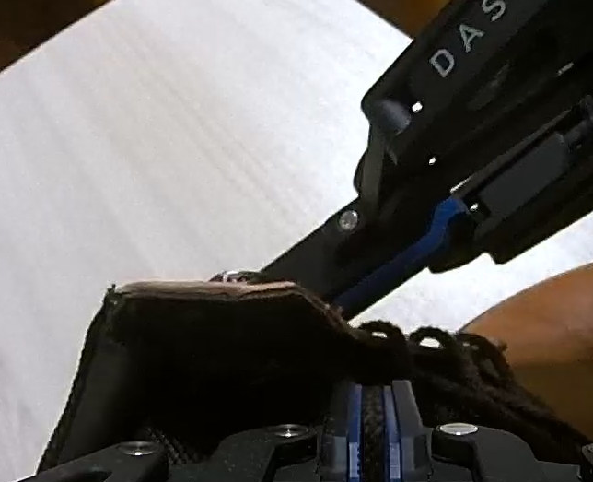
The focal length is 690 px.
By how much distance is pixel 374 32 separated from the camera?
44.6 cm

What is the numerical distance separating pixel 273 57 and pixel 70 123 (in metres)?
0.14

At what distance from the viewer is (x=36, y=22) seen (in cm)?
166.2

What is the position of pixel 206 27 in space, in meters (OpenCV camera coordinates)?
(-0.066, -0.151, 0.474)

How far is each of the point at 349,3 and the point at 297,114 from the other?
0.11 m

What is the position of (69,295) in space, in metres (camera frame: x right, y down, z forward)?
(-0.128, 0.030, 0.375)

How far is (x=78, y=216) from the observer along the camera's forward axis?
404 millimetres

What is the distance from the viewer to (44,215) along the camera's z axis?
1.343ft

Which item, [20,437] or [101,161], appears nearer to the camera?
[20,437]

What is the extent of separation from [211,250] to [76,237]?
87mm

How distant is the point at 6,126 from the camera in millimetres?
459

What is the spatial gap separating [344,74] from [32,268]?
226mm

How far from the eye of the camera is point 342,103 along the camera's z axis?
1.360 feet

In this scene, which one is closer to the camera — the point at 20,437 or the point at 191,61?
the point at 20,437

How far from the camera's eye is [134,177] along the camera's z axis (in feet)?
1.35

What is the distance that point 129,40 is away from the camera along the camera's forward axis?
481 millimetres

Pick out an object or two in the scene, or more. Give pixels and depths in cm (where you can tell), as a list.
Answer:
- white table (89, 141): 43.6 cm
- dark woven lace (476, 371)

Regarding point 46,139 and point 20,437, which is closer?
point 20,437
